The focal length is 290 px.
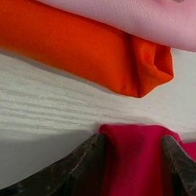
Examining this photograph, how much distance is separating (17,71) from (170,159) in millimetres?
79

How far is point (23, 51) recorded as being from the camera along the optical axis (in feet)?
0.41

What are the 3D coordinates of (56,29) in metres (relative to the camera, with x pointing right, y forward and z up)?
(-0.016, 0.122, 0.028)

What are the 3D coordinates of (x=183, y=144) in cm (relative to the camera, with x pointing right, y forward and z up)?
(5.7, 18.6, -3.1)

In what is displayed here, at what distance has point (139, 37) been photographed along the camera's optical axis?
0.462 feet

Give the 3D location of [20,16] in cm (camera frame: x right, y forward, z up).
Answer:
(-2.9, 11.5, 3.0)

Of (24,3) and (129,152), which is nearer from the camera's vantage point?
(24,3)

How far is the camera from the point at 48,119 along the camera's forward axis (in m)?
0.14

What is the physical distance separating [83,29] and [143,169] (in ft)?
0.27

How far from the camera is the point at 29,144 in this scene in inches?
5.52

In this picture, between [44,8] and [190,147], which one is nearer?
[44,8]

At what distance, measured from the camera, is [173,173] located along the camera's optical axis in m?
0.09

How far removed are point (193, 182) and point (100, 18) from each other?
7.8 cm

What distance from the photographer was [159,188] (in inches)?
6.35

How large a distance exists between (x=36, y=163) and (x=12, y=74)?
0.139ft

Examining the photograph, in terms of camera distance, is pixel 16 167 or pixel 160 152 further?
pixel 160 152

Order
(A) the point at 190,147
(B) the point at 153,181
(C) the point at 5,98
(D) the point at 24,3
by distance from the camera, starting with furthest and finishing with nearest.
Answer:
(A) the point at 190,147
(B) the point at 153,181
(C) the point at 5,98
(D) the point at 24,3

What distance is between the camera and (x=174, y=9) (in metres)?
0.14

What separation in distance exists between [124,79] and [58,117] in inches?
1.49

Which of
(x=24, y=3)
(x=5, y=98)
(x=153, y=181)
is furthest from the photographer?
(x=153, y=181)

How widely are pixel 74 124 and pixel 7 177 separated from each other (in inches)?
1.55

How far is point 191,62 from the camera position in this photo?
19.4 cm

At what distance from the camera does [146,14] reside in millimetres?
129
